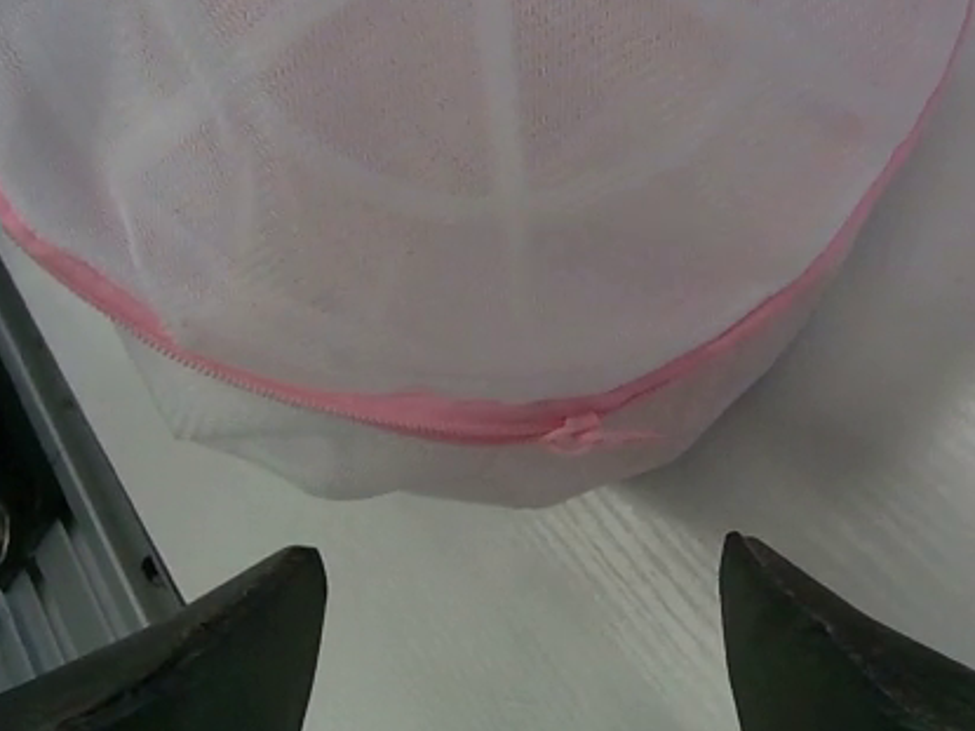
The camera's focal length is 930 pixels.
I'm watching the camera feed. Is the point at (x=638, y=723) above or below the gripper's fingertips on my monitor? below
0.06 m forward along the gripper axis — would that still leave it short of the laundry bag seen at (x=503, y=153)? no
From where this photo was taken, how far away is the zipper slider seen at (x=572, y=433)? ~0.157 m
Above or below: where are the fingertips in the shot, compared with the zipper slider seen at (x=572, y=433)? below
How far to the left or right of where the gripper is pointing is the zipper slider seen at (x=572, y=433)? right: 0.009 m
